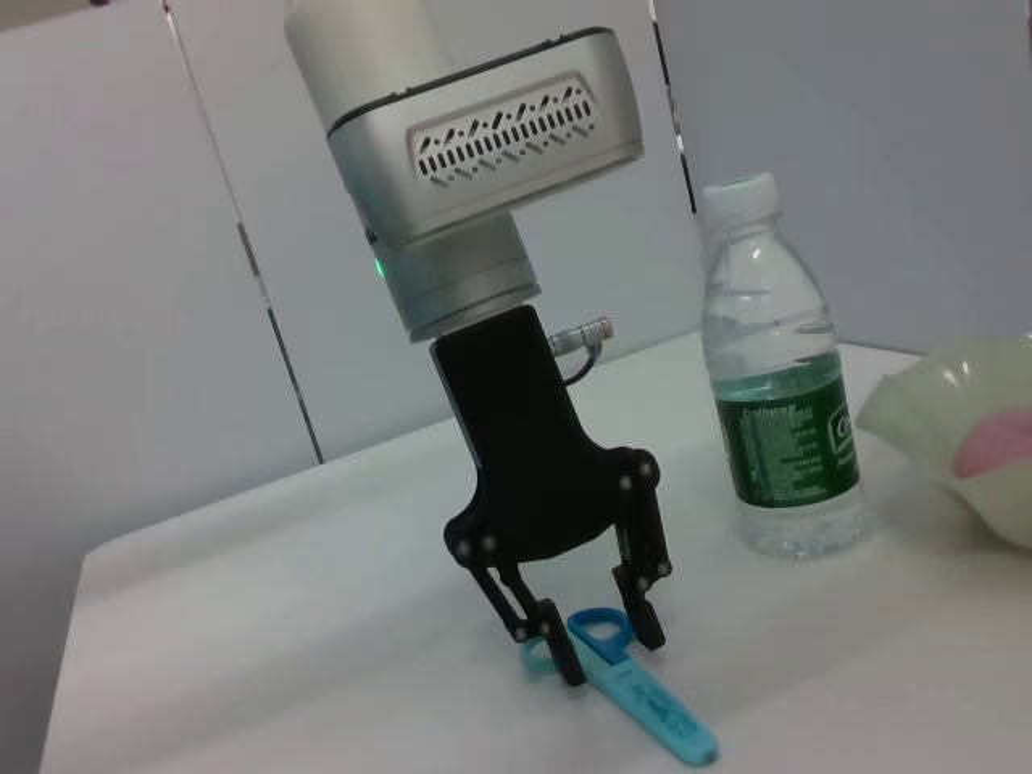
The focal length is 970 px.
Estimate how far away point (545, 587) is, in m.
0.50
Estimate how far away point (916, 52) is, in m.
0.61
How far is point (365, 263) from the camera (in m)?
0.84
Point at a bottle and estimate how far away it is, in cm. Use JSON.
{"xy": [786, 389], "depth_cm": 43.8}
